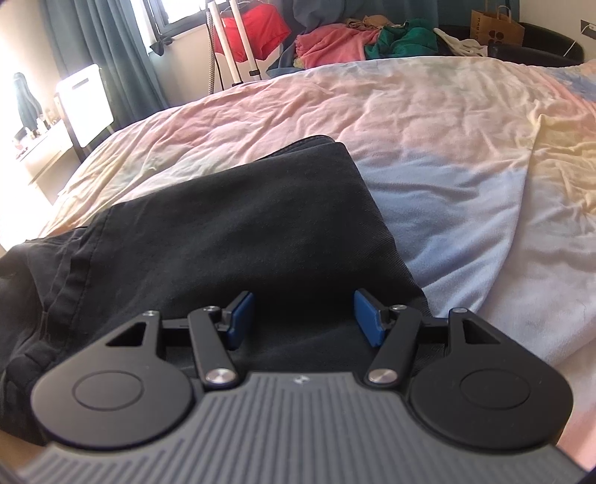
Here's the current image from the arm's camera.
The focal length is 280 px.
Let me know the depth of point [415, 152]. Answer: 27.7 centimeters.
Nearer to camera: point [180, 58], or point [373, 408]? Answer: Point [373, 408].
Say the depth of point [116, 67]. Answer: 120.9 centimeters.
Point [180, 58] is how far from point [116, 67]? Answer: 44.1 centimeters.
